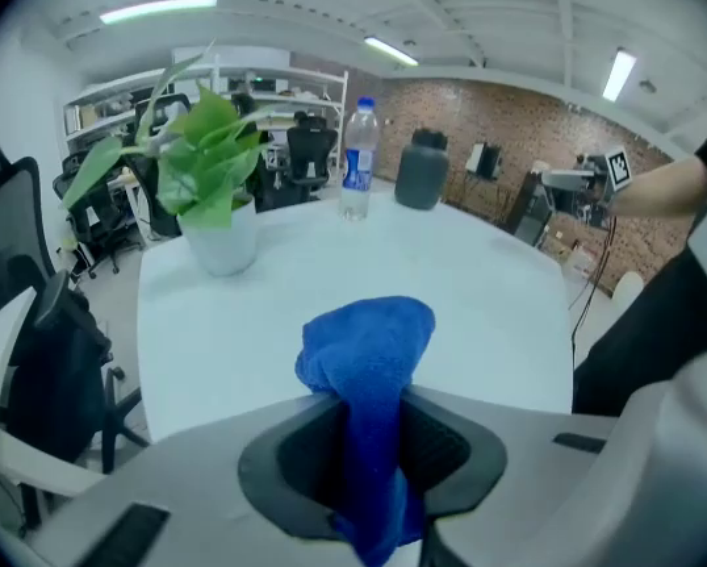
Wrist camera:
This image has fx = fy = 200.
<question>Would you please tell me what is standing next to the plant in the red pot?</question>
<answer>The plant's pot is actually white rather than red, and a clear plastic bottle with a blue cap stands to the right of it.</answer>
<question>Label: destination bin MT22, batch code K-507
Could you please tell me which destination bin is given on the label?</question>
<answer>The destination bin given on the label is MT22.</answer>
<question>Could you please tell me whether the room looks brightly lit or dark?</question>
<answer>The room looks brightly lit, with long lights glowing on the ceiling.</answer>
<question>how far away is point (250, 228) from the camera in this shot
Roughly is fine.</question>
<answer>23 centimetres</answer>
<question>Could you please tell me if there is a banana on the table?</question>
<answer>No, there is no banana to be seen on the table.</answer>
